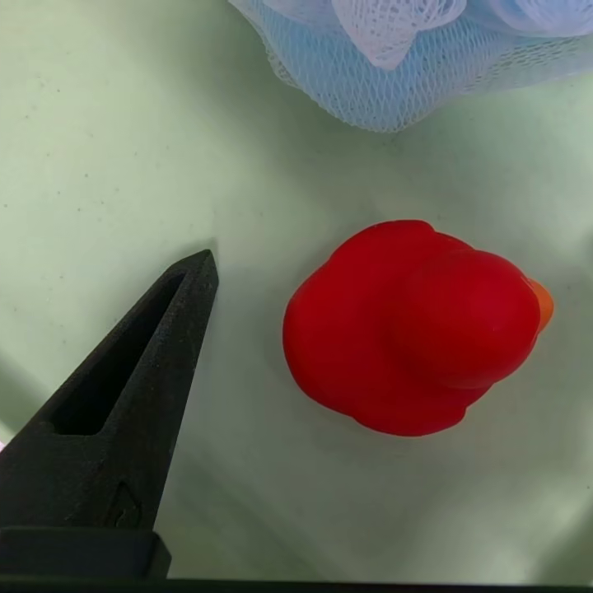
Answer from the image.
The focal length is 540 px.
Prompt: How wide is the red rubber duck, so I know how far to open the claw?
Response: 0.045 m

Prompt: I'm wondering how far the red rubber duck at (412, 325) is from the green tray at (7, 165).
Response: 0.101 m

